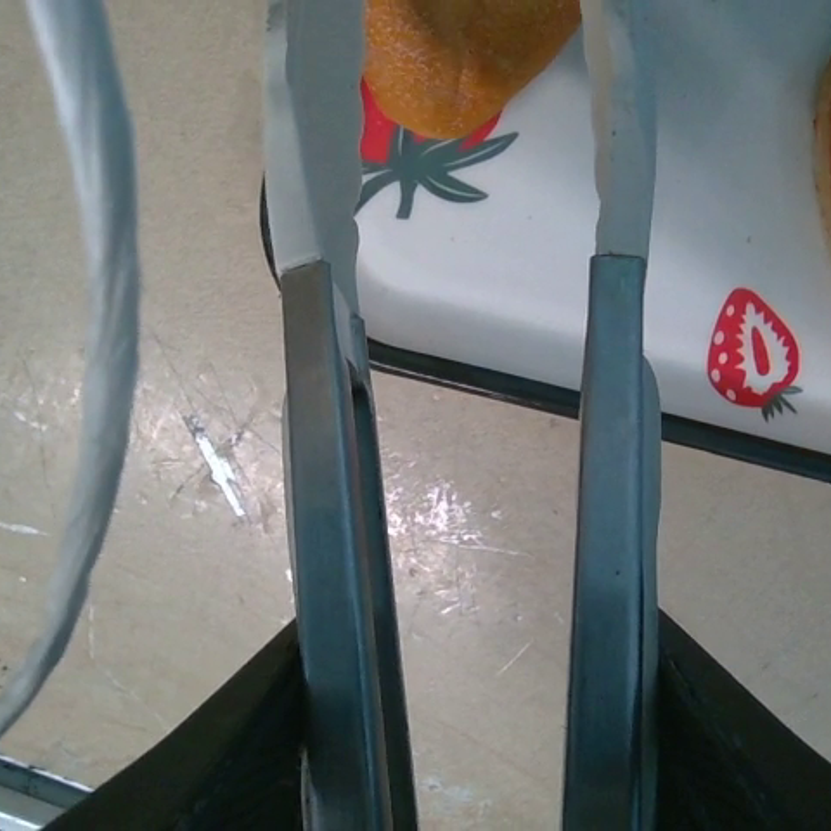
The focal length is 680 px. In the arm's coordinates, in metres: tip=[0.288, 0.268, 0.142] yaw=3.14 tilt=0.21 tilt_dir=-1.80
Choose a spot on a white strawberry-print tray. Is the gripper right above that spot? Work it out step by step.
White strawberry-print tray: at (478, 225)
Spot straight below the gripper: (461, 399)
Offset right in the picture: about 0.006 m
Offset up in the picture: about 0.056 m
Picture right, in the arm's axes = (cos(yaw), sin(yaw)) = (cos(3.14), sin(3.14)) = (-1.000, 0.002)
Picture up, in the arm's axes = (-sin(yaw), cos(yaw)) = (-0.002, -1.000)
Move = offset right * picture right + offset up * picture up = 0.006 * (-1.000, 0.002) + 0.056 * (-0.002, -1.000) = (-0.006, -0.056) m
New position = tip + move = (0.288, 0.268) + (-0.006, -0.056) = (0.282, 0.212) m
Length of the move = sqrt((-0.006)^2 + (-0.056)^2) = 0.056 m
Lined up (within 0.02 m)? 0.056 >= 0.02, so no
